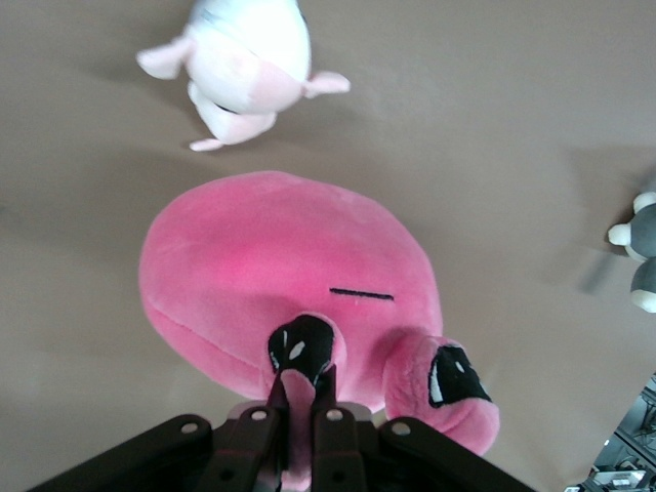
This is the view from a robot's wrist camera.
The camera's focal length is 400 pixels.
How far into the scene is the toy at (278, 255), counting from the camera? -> It's about 18.1 cm away.
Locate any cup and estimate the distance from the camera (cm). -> I don't see any cup in this image.
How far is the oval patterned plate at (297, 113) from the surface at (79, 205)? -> I don't see any oval patterned plate in this image.
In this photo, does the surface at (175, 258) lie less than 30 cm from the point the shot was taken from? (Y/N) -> Y.
